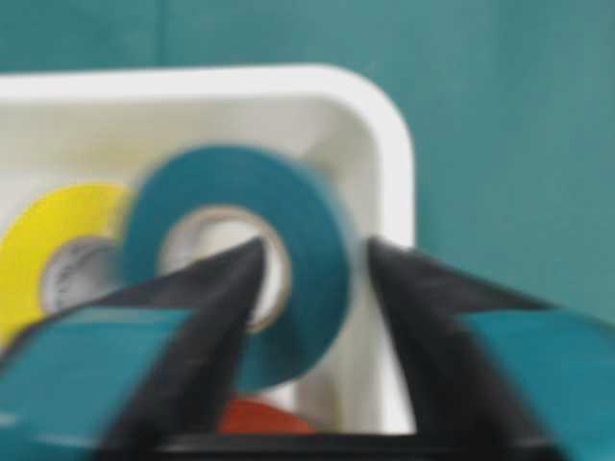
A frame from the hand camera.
Q1. Depth reading at the surface at column 559, row 326 (cm)? Number only.
A1. 9.5

Q2. In this image, which is closer: the surface at column 481, row 357 or the surface at column 599, row 139?
A2. surface at column 481, row 357

Q3. Please tell me whether the surface at column 367, row 349 or the surface at column 470, row 75 is farther from the camera.
A3. surface at column 470, row 75

Q4. Distance of the surface at column 443, row 115 from the lens (cm)? Number only.
A4. 22.5

Q5. What's the distance from my viewpoint to the surface at column 88, row 189 (cm)? Number only.
A5. 21.2

